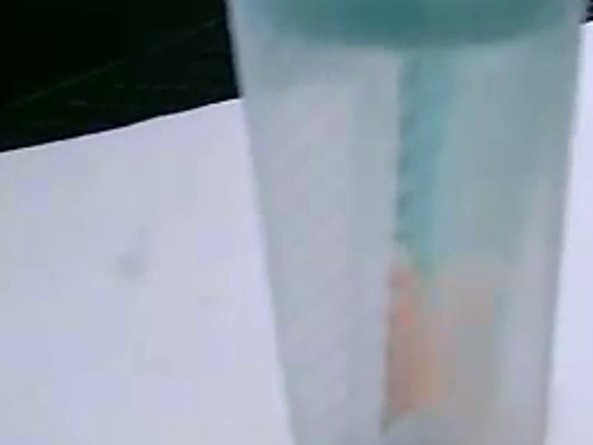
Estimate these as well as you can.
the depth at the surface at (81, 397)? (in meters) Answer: Approximately 0.374 m.
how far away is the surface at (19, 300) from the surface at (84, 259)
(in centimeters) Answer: Roughly 3.3 cm.
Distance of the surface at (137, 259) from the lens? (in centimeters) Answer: Estimated at 44.8 cm.
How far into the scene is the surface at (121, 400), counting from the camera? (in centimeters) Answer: The depth is 37.0 cm.
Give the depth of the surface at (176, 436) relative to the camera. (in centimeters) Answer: Looks like 35.0 cm.
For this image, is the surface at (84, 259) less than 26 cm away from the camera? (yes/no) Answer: no
